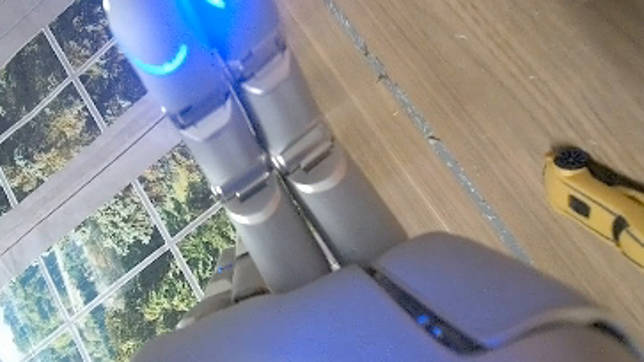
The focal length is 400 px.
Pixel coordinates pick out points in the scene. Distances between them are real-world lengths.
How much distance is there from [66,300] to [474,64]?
60.8 cm

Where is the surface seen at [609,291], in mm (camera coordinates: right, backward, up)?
(147, -247, -55)

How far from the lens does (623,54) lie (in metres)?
0.163

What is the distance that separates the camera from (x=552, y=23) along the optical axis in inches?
7.05

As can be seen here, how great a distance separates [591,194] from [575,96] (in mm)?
38

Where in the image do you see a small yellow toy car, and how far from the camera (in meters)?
(643,222), 0.180 meters

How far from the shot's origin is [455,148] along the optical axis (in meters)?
0.304

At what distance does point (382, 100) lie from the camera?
0.368 meters

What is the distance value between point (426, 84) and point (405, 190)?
182 millimetres

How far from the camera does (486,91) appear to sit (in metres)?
0.237

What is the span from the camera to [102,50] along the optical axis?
0.635 m

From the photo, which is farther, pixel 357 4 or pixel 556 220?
pixel 357 4

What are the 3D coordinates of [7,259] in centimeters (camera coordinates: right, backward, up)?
(-51.5, -55.5, -11.9)

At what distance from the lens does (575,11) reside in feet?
0.550

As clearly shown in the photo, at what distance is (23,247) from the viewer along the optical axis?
561 mm

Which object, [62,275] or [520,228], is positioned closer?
[520,228]

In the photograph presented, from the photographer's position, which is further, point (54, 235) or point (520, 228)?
point (54, 235)

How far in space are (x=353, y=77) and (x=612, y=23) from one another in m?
0.253
